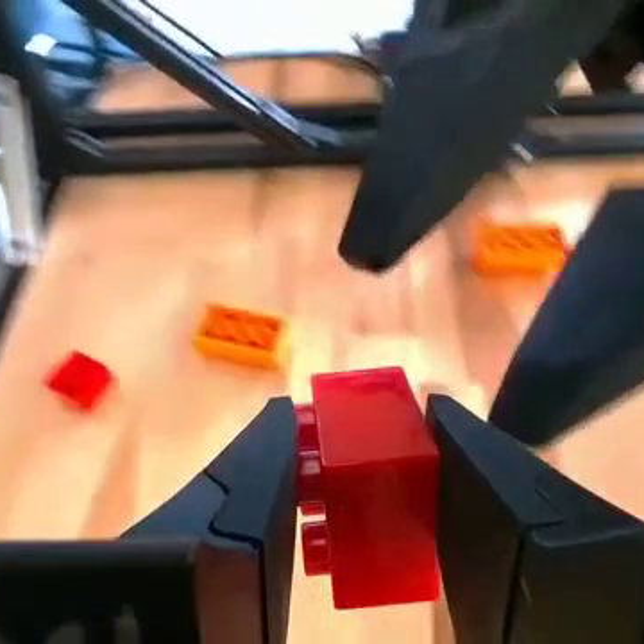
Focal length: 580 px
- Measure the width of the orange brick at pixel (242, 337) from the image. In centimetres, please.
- Roughly 3.8 cm.
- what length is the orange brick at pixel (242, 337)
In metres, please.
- 0.063 m.
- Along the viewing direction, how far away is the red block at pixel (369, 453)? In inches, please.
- 3.7 in, roughly.
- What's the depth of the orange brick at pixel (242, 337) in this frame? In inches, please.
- Maybe 16.1 in.
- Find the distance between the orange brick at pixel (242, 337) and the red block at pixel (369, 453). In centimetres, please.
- My estimate is 32.2 cm.
